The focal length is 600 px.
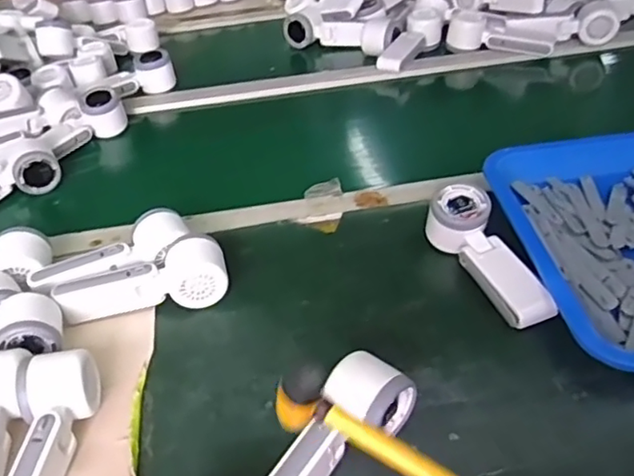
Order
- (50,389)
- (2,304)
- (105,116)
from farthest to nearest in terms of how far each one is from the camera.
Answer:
(105,116) → (2,304) → (50,389)

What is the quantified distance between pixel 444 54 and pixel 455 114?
558 millimetres

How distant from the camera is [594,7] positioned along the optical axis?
99.0cm

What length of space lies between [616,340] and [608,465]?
119 millimetres

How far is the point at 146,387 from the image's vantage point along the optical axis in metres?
0.516

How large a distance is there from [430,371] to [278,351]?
0.136 meters

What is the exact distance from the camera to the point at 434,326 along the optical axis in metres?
0.561

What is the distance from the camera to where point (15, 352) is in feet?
1.600

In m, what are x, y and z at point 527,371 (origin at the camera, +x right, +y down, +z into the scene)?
(0.178, 0.114, 0.508)

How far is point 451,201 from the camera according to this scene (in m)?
0.620

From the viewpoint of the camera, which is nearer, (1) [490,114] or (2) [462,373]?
(2) [462,373]

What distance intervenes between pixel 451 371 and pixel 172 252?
28.9 centimetres

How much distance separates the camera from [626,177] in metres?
0.708

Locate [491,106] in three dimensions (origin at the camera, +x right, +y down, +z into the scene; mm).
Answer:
(417, -309, 1494)

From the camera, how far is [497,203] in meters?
0.641

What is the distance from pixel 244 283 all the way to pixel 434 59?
0.599 m

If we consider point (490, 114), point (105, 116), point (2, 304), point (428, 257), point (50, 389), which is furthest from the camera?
point (490, 114)

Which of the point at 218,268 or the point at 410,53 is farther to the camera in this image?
the point at 410,53

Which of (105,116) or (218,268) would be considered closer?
(218,268)

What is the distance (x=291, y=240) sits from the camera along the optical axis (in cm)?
66.7

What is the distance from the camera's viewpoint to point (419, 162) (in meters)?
1.752

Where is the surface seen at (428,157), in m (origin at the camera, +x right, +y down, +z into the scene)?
(0.310, -0.220, 1.722)

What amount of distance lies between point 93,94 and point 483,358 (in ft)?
2.186
